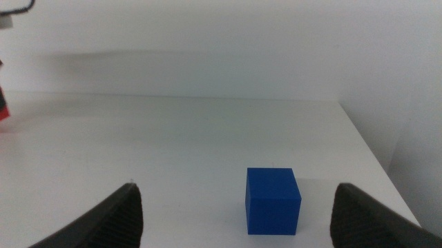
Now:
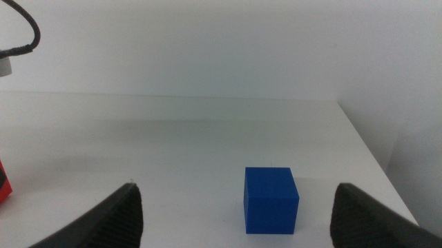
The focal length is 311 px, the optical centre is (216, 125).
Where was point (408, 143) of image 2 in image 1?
[409, 143]
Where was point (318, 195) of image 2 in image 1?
[320, 195]
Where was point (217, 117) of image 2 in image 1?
[218, 117]
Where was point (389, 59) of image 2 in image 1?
[390, 59]
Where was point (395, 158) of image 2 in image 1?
[396, 159]
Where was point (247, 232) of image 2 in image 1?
[249, 233]
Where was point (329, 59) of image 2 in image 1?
[330, 59]
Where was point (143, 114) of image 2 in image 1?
[143, 114]
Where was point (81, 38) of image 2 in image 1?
[82, 38]
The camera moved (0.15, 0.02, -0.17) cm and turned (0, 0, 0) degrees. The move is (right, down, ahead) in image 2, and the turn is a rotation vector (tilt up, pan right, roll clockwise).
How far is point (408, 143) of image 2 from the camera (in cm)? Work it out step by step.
In image 1: (409, 143)
Lens distortion: small
Corrected for the turn = (409, 143) rotated by (0, 0, 0) degrees = (409, 143)
Disparity in x = 409 − 408 = 1 px, too small to triangulate
Depth ≈ 62.1 cm
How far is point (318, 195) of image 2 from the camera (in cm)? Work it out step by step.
In image 1: (320, 195)
Lens distortion: small
Corrected for the turn = (320, 195) rotated by (0, 0, 0) degrees = (320, 195)
Disparity in x = 320 − 318 = 2 px, too small to triangulate
Depth ≈ 38.4 cm
